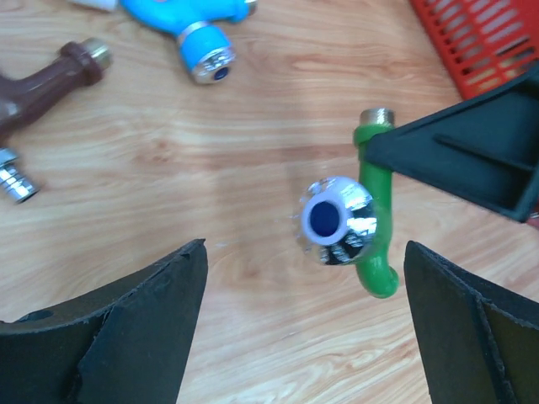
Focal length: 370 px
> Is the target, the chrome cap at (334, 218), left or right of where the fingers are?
right
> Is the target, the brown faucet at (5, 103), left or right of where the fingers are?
left
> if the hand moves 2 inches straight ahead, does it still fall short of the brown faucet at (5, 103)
Yep
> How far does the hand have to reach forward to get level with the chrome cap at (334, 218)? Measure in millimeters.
10
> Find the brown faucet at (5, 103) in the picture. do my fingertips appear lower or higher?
Lower
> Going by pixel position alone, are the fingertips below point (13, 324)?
Nope
